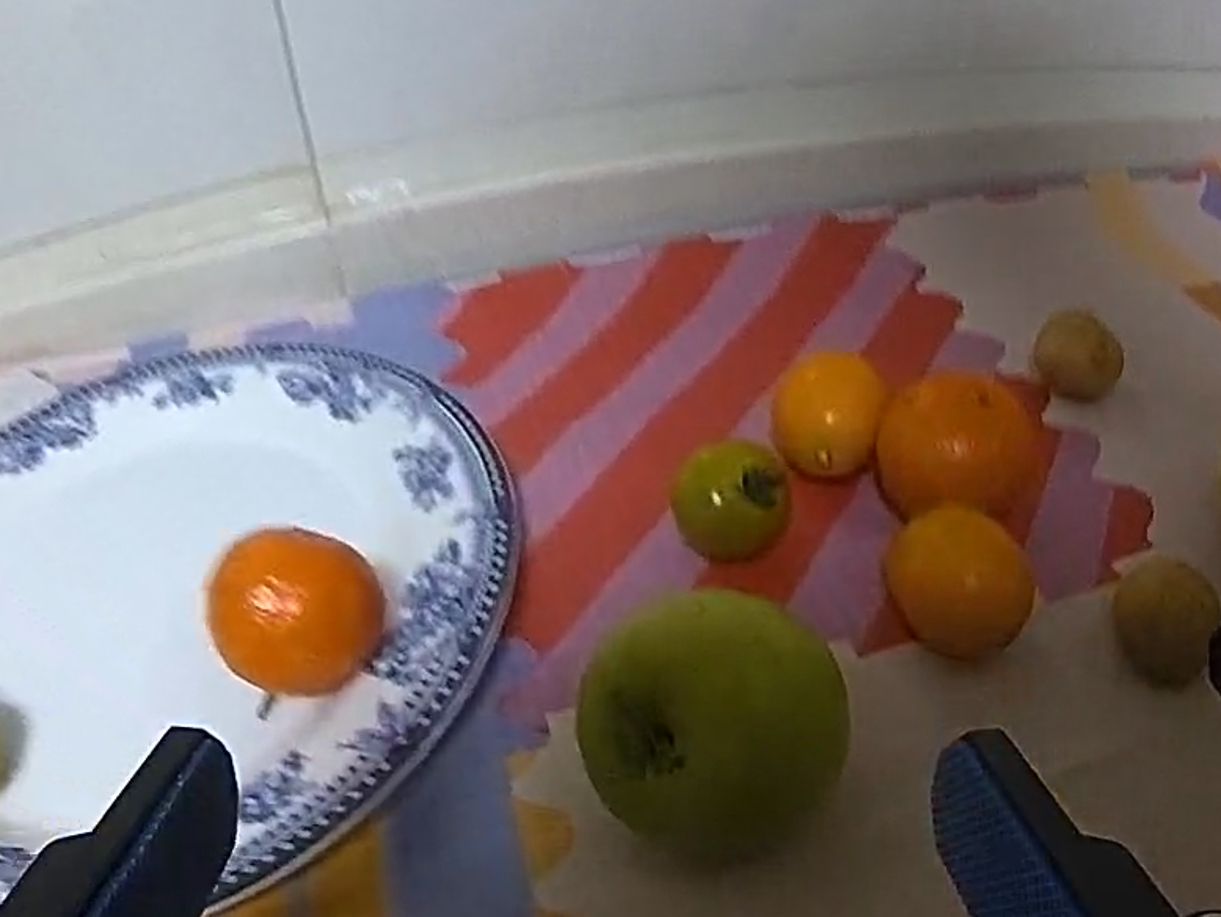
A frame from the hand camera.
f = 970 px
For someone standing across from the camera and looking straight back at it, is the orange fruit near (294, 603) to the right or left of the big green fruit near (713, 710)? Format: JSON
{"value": "right"}

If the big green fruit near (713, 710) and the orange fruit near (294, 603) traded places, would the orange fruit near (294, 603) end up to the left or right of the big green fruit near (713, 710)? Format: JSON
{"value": "right"}

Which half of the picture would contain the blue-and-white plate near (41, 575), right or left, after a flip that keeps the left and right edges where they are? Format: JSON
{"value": "left"}

